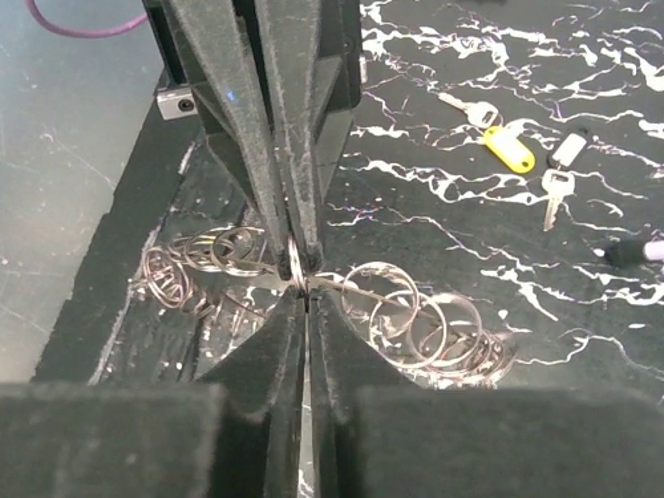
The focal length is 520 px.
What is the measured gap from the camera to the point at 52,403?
0.108 ft

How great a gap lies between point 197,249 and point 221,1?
320 millimetres

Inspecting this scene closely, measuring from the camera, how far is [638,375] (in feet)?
1.25

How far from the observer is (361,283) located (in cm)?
41.8

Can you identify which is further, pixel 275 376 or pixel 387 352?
pixel 387 352

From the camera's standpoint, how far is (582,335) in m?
0.39

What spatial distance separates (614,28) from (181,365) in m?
0.48

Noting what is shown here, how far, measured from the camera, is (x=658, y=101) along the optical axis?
443 mm

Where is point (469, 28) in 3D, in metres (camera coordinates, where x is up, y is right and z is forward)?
(0.206, 0.128, 0.481)

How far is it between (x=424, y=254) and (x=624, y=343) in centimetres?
15.8

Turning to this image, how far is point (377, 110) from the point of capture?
1.522 ft

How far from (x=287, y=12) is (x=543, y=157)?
1.168ft

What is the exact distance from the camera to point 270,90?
5.48 inches

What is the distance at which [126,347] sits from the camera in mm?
421

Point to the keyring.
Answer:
(295, 268)

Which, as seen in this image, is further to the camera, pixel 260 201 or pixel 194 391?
pixel 260 201

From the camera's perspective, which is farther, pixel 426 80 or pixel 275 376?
pixel 426 80

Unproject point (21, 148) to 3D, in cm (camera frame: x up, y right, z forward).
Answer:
(9.8, -30.0, 48.7)
